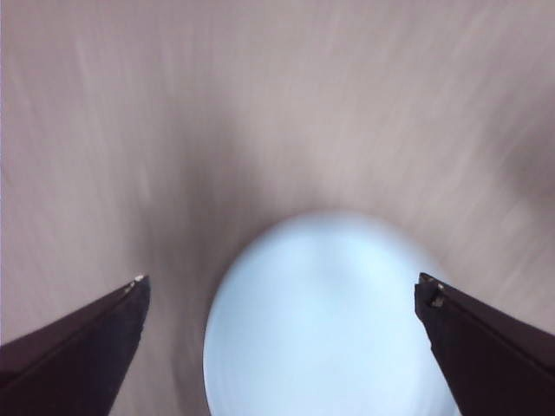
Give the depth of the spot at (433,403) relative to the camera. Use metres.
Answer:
0.310 m
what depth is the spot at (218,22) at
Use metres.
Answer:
0.447 m
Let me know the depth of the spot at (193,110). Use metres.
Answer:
0.406 m
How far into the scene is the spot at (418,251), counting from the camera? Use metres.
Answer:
0.363 m
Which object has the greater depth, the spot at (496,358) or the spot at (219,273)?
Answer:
The spot at (219,273)
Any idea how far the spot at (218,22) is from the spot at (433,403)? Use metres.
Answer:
0.433 m
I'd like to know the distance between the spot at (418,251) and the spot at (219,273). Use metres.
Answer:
0.182 m
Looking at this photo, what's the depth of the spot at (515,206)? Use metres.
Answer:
0.387 m
